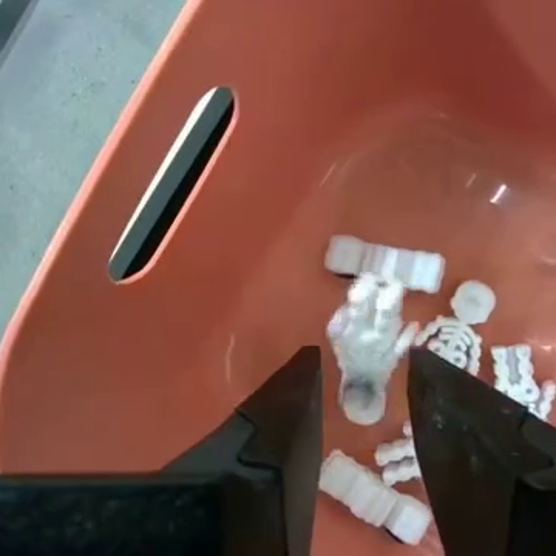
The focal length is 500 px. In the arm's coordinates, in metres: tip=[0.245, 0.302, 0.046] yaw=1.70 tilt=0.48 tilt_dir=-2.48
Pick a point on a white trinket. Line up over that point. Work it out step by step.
White trinket: pixel (363, 331)
Where the gripper would land: (388, 357)
Offset right in the image ~ -0.007 m
Offset up in the image ~ 0.007 m
Image right, in the arm's axes = (cos(yaw), sin(yaw)) = (cos(1.70), sin(1.70)) = (-0.129, 0.992)
Image up, in the arm's axes = (-sin(yaw), cos(yaw)) = (-0.992, -0.129)
Move = offset right * image right + offset up * image up = -0.007 * (-0.129, 0.992) + 0.007 * (-0.992, -0.129) = (-0.006, -0.008) m
Target = tip + move = (0.245, 0.302) + (-0.006, -0.008) = (0.239, 0.294) m
Distance to move = sqrt((-0.006)**2 + (-0.008)**2) = 0.010 m
Lined up before the move (within 0.02 m)? 0.010 < 0.02, so yes
